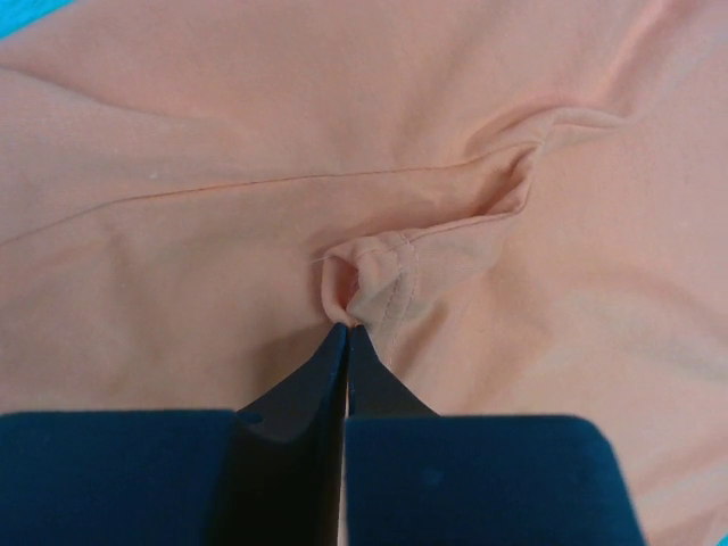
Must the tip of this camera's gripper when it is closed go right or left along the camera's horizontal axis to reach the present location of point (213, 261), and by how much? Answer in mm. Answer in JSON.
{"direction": "left", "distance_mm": 42}

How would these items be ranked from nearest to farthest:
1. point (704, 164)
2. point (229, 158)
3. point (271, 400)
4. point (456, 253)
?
1. point (271, 400)
2. point (229, 158)
3. point (456, 253)
4. point (704, 164)

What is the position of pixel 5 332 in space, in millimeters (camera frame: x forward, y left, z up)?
(123, 102, -15)

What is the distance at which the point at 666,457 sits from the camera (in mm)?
222

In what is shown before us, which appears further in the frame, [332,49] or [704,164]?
[704,164]

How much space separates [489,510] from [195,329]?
13.0 centimetres

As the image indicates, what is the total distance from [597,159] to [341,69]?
0.10 m

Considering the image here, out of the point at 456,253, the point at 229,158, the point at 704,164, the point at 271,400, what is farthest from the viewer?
the point at 704,164

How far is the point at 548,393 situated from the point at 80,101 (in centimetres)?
19.3

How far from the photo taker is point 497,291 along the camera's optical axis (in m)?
0.17

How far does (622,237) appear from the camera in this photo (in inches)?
6.93

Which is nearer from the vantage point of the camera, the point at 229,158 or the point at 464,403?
the point at 229,158

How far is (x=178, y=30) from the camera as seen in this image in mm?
116

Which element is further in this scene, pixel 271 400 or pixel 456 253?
pixel 456 253

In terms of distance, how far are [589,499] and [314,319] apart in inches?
4.94

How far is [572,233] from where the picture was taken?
0.17 meters

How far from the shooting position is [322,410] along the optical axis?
80 mm

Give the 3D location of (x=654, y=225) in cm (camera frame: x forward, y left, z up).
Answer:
(17.9, -11.7, 2.2)

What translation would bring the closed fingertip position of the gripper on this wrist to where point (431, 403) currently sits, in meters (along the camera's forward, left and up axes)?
(0.026, -0.031, -0.033)

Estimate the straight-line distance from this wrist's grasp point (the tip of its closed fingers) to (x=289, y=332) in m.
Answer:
0.02

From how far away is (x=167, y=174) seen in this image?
4.80 inches

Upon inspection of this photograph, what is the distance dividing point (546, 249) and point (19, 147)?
0.545 feet

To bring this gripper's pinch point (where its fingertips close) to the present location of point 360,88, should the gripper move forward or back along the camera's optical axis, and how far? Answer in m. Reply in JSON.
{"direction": "back", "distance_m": 0.019}

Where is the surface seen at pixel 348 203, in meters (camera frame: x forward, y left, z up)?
(0.140, 0.006, 0.024)

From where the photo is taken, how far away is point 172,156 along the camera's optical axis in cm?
12.0

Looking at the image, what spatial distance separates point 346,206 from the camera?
14.1cm

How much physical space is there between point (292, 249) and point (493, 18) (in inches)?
3.69
